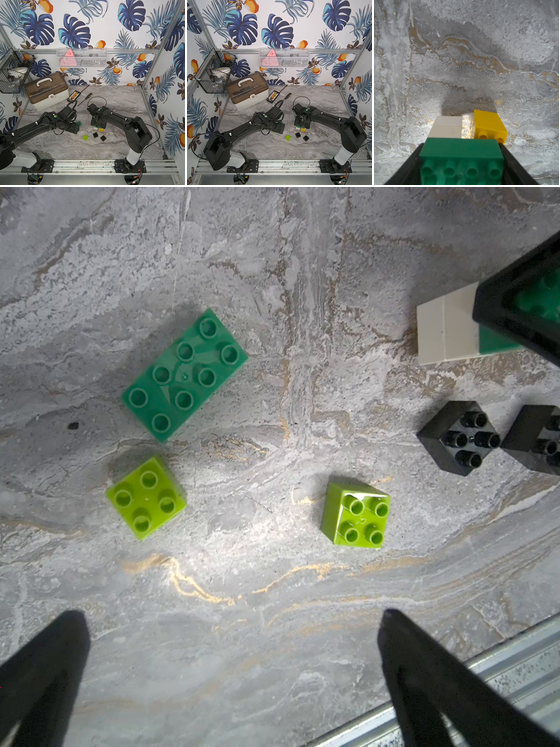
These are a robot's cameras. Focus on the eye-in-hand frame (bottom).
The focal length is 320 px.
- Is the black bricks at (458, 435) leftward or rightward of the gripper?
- Right
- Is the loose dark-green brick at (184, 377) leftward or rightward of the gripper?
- Left
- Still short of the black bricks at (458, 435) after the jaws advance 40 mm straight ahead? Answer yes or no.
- Yes
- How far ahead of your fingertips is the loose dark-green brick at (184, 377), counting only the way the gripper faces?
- 95 mm
